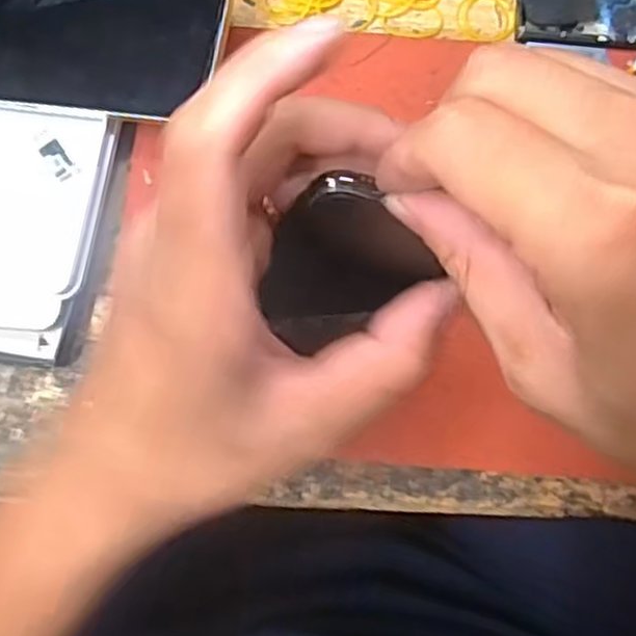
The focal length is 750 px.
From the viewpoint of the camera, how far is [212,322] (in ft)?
0.64

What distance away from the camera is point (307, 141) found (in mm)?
212

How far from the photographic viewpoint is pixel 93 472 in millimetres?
231

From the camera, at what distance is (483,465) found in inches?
13.82

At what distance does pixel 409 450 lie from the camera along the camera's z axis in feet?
1.17

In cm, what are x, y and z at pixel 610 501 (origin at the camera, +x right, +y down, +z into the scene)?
(12.9, 7.7, 34.3)

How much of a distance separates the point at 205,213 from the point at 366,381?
0.243 feet

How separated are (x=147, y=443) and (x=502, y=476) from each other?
0.616 ft

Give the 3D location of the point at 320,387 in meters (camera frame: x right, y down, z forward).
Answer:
(0.001, 0.018, 0.221)

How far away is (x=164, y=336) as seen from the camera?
0.20 m

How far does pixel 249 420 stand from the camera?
217 millimetres

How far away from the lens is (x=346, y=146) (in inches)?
8.64

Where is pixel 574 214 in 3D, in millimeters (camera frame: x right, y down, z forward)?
(51, -21, 145)

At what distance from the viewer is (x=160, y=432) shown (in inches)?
8.50

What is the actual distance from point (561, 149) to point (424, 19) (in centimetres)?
23.8
